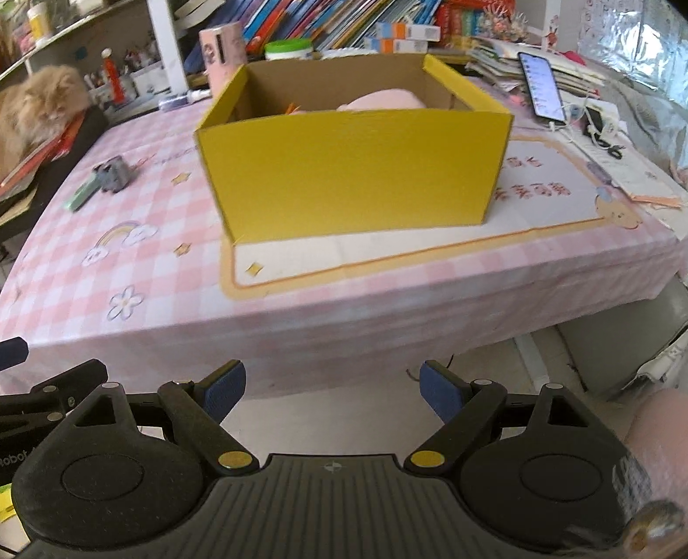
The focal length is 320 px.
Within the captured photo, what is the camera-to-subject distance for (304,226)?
0.283 m

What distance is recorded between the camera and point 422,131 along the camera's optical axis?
0.218m

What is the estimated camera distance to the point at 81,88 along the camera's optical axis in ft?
1.436

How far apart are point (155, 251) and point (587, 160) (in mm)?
641

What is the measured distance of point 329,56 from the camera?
56.3 centimetres

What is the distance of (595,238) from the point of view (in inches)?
11.69

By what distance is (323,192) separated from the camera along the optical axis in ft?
0.838

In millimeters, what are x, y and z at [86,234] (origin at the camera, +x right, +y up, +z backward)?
(-327, 60, -321)

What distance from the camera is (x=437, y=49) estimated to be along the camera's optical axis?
0.665 m

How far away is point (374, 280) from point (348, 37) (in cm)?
69.1

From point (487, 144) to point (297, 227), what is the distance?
176 millimetres

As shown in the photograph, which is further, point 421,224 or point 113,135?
point 113,135

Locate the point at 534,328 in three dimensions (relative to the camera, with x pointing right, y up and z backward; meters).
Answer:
(0.259, -0.064, -0.390)

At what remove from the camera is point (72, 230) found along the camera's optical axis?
33.1 cm

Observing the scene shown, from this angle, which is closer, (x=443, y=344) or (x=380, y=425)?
(x=443, y=344)

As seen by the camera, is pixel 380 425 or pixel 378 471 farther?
pixel 380 425

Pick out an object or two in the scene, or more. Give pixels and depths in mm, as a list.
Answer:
- yellow box (351, 171): 242 mm

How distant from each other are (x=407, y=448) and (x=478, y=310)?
704 millimetres
